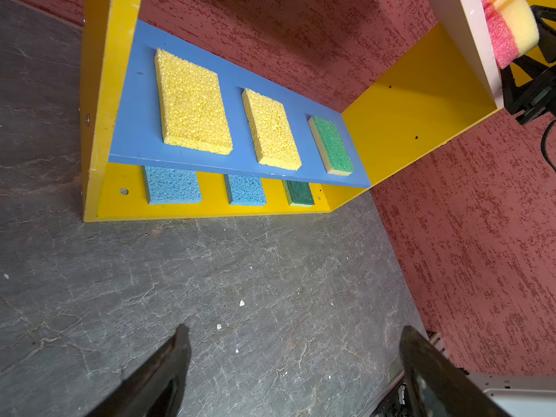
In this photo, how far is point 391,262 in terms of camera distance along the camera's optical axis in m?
0.74

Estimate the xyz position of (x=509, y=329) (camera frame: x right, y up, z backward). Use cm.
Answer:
(62.9, -30.8, -59.0)

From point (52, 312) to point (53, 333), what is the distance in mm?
20

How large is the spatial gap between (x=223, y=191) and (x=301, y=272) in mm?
221

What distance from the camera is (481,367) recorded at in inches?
25.06

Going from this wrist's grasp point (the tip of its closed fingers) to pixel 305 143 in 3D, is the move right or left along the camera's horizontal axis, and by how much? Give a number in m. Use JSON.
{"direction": "right", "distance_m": 0.046}

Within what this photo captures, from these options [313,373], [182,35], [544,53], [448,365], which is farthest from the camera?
[182,35]

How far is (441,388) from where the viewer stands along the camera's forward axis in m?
0.07

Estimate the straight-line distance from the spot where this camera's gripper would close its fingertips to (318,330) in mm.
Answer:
409

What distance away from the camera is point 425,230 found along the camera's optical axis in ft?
2.49

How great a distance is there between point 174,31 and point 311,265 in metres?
0.53

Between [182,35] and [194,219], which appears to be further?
[182,35]

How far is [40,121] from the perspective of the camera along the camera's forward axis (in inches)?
13.15

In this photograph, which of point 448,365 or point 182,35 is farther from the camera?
point 182,35

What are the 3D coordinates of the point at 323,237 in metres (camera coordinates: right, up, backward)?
(0.116, -0.068, -0.583)

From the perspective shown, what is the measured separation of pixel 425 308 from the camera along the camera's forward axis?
0.75 meters

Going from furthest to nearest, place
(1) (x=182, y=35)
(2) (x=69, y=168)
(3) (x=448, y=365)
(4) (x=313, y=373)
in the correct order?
(1) (x=182, y=35), (4) (x=313, y=373), (2) (x=69, y=168), (3) (x=448, y=365)

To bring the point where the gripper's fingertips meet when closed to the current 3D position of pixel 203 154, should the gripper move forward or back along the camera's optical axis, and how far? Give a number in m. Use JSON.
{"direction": "forward", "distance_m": 0.190}

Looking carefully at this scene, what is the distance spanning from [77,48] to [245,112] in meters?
0.30

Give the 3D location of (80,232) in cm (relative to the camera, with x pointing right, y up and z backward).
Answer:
(-24.3, -2.7, -30.9)

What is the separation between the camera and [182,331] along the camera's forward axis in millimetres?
93

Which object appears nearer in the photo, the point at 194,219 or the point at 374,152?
the point at 194,219

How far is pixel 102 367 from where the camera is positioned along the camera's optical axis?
271 millimetres

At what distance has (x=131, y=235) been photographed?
34.0 cm

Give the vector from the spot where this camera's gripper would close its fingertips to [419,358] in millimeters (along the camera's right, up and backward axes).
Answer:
(42, 2, 17)

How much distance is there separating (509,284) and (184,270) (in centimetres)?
80.9

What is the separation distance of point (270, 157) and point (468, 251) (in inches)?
27.44
